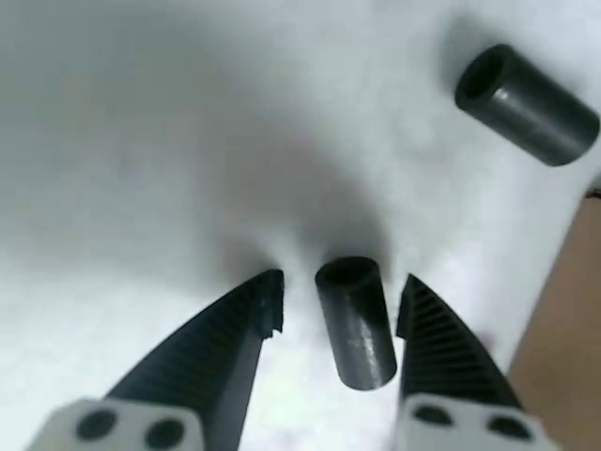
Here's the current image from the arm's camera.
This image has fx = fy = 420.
Q: For this image, determine the depth of the sleeve. I need it in mm. Tell me briefly.
A: The z-distance from the camera to the sleeve is 112 mm.
Q: How long does the sleeve measure from end to end? I need it in mm. Tell me briefly.
A: At full length, the sleeve measures close to 37 mm.
Q: Width of the sleeve please. I need it in mm. Tell me briefly.
A: A gripper closing on the sleeve needs an opening of about 17 mm.
